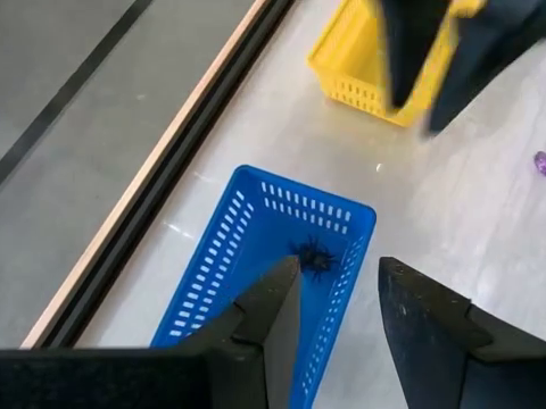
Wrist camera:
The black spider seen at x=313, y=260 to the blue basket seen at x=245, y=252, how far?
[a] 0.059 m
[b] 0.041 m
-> a
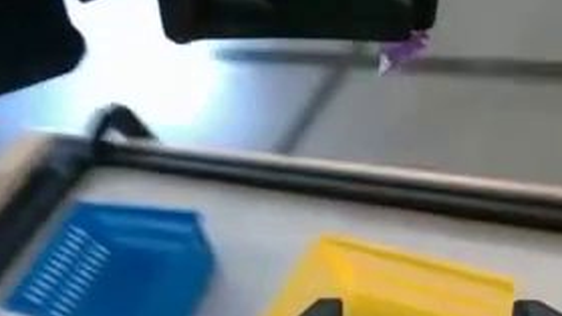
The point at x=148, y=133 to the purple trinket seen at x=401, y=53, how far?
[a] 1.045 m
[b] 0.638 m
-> b
